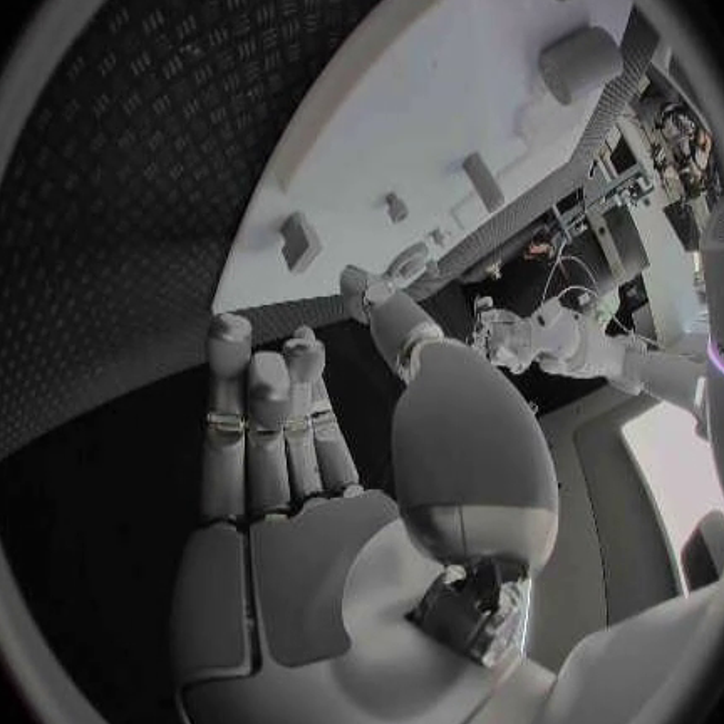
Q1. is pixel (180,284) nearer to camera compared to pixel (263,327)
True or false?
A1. true

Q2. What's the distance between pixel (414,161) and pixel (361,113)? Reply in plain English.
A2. Looks like 5.7 cm.

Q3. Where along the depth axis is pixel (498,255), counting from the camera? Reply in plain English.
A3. 130.4 cm from the camera.

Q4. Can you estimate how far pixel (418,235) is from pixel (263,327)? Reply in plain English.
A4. They're about 20.9 cm apart.

